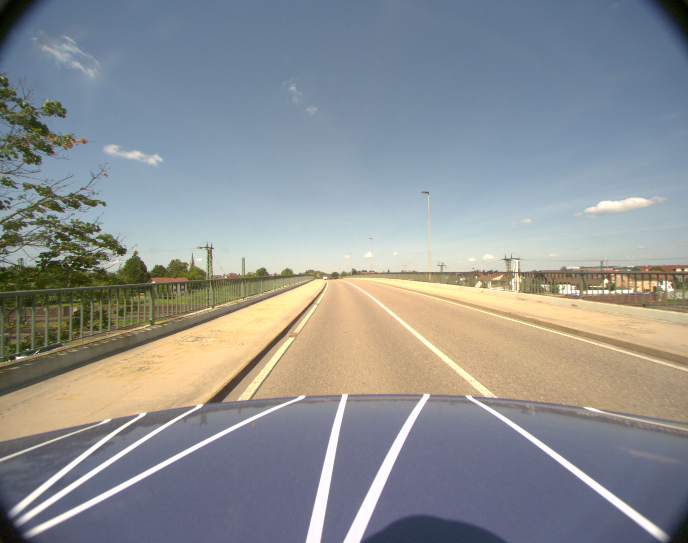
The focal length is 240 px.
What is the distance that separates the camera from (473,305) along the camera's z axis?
377 inches

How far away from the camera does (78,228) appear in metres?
5.57

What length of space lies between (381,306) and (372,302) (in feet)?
5.06

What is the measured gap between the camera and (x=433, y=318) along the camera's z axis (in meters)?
8.01

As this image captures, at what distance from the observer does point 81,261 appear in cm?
702

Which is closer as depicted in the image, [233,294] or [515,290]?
[233,294]

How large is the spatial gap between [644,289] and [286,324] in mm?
9481

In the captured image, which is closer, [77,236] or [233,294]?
[77,236]

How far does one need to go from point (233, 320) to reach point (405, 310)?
6.37 m

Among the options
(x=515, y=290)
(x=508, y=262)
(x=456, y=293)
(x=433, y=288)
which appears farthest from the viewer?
(x=508, y=262)

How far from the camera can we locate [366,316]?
8.75m

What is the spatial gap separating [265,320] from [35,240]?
222 inches

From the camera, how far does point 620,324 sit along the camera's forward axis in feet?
20.0

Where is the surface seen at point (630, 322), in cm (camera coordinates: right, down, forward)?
(736, 125, 623)

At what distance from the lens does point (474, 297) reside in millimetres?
12155

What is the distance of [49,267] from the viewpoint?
6.50 m

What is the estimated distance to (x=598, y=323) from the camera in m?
6.32

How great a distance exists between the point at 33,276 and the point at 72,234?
1.66 metres

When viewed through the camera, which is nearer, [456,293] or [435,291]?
[456,293]

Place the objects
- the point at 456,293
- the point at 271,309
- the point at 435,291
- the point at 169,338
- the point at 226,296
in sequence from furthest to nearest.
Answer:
the point at 435,291
the point at 456,293
the point at 271,309
the point at 226,296
the point at 169,338

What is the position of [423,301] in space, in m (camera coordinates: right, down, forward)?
(4.01, 1.39, 12.44)

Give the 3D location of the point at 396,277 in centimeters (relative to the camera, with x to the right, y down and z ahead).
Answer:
(677, 44, 3196)

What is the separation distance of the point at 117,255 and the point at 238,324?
370cm
